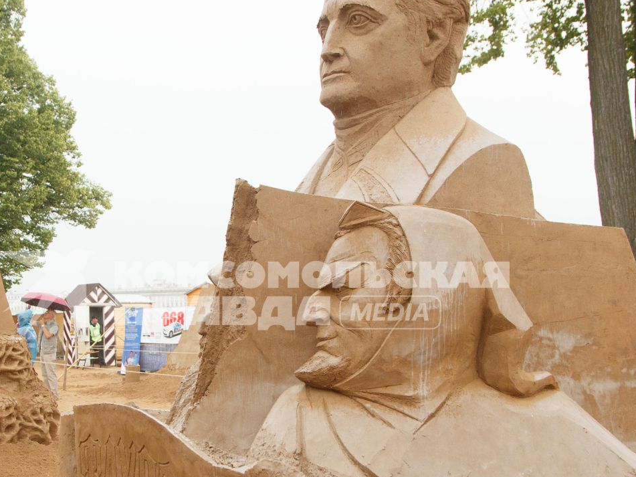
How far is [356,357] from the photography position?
2.24 meters

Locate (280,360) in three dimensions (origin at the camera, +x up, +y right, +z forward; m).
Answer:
(-0.43, -0.13, 2.63)

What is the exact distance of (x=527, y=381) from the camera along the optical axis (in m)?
2.49

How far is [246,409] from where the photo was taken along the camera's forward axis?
2.60 m

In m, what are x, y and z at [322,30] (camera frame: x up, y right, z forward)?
(0.87, 0.01, 3.22)

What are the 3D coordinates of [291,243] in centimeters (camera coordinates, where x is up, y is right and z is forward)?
(-2, -9, 260)

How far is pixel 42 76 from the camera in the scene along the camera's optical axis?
588 inches

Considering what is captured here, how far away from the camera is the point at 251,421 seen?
102 inches

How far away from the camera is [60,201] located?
14.9 meters

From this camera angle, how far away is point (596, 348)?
295 cm

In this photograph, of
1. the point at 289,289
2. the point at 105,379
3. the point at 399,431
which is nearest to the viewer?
the point at 399,431

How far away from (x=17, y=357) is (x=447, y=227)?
4334 millimetres

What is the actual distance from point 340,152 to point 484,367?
1.13 m

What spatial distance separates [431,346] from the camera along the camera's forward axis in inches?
91.4

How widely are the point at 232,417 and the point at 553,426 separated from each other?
1064mm

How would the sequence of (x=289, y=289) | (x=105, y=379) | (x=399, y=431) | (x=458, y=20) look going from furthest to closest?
(x=105, y=379)
(x=458, y=20)
(x=289, y=289)
(x=399, y=431)

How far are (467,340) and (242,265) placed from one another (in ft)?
2.56

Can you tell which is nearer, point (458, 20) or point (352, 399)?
point (352, 399)

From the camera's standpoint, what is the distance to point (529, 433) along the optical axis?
7.75 feet

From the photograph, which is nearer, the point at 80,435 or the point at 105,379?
the point at 80,435

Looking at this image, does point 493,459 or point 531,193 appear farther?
point 531,193

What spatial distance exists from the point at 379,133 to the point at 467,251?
0.79 m

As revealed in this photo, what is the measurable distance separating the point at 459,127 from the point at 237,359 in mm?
1226
